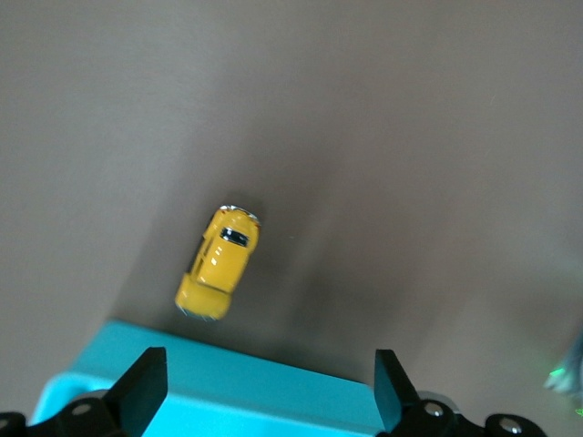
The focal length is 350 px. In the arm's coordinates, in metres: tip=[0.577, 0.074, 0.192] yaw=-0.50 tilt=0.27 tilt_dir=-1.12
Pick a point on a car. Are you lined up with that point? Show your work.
Car: at (230, 238)
Spot straight below the gripper: (244, 258)
Offset right in the picture: about -0.011 m
Offset up in the picture: about 0.019 m
Picture right, in the arm's axes = (cos(yaw), sin(yaw)) = (cos(-0.50), sin(-0.50)) = (0.878, -0.479)
Picture up, in the arm's axes = (-sin(yaw), cos(yaw)) = (0.479, 0.878)
Move = offset right * picture right + offset up * picture up = -0.011 * (0.878, -0.479) + 0.019 * (0.479, 0.878) = (-0.001, 0.022) m
New position = tip + move = (0.577, 0.074) + (-0.001, 0.022) = (0.576, 0.096) m
Length of the move = sqrt((-0.001)^2 + 0.022^2) = 0.022 m
Lined up (within 0.02 m)? 0.022 >= 0.02, so no
